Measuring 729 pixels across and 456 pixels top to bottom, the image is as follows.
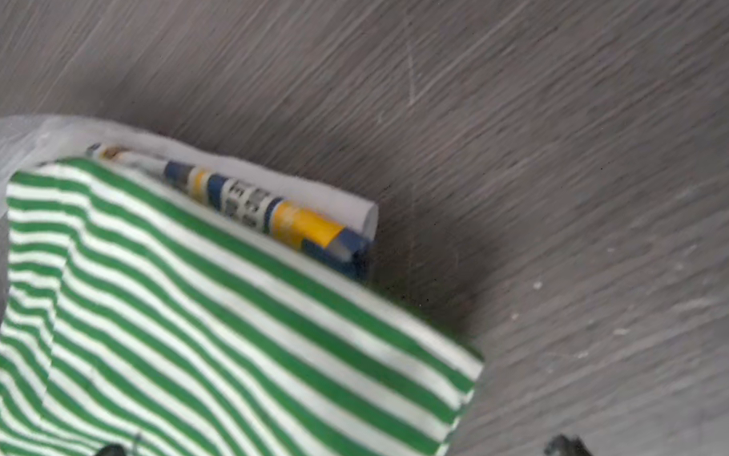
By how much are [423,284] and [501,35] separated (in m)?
0.08

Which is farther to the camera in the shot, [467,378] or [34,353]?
[34,353]

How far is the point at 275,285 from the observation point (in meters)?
0.16

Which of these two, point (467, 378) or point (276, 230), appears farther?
point (276, 230)

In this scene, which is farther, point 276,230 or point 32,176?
point 32,176

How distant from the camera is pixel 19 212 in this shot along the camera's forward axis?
8.52 inches

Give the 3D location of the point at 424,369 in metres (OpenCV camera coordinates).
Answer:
(0.016, 0.034, 0.149)

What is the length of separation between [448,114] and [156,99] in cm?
14.2

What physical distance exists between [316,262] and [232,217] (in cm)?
3.7

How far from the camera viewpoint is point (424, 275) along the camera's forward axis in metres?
0.18

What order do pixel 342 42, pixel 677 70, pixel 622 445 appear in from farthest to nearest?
pixel 342 42, pixel 622 445, pixel 677 70

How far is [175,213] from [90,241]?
4.4 centimetres

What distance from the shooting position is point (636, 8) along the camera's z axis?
13.4 cm

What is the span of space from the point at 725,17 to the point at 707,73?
0.042 ft

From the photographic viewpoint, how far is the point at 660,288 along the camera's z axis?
0.14 metres

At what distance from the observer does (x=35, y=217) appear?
0.21 metres

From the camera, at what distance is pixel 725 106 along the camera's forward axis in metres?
0.13

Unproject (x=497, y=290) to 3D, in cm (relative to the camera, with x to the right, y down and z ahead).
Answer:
(4.0, 1.7, 16.8)

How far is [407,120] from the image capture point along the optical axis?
0.572ft

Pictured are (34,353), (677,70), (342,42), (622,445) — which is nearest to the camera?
(677,70)

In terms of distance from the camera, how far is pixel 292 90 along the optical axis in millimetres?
197

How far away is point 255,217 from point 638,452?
0.13 metres

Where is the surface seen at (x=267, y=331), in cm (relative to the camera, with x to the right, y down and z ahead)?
(-2.8, 2.7, 16.1)
